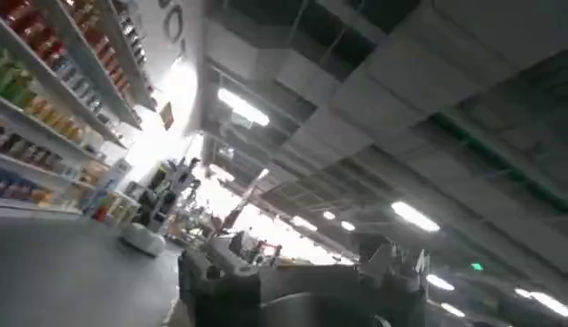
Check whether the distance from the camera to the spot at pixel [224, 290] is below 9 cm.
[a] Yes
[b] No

b

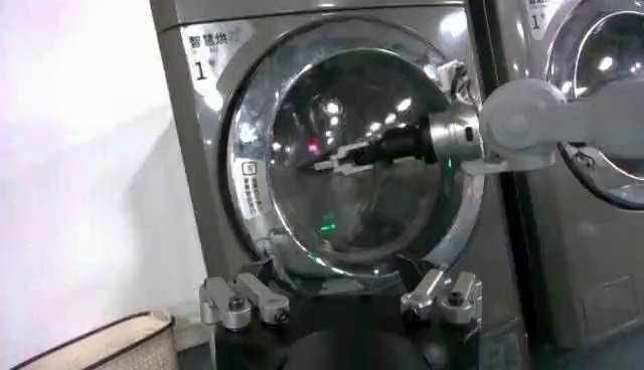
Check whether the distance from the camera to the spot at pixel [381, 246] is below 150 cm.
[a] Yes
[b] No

a

